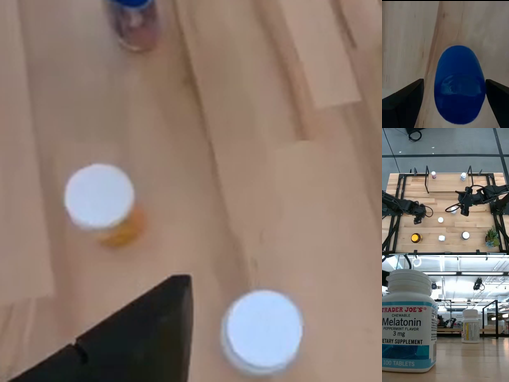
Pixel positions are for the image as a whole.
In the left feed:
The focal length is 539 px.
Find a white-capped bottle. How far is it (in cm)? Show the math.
Location: (263, 331)
Edge pixels: (261, 290), (261, 376)
Apparent size = 376 - 290 = 86 px
Real size ≈ 4.9 cm
Distance = focal length · real size / apparent size = 539 · 4.9 / 86 = 30.7 cm
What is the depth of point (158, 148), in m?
0.441
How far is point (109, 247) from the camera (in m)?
0.409
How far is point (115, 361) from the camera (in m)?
0.069
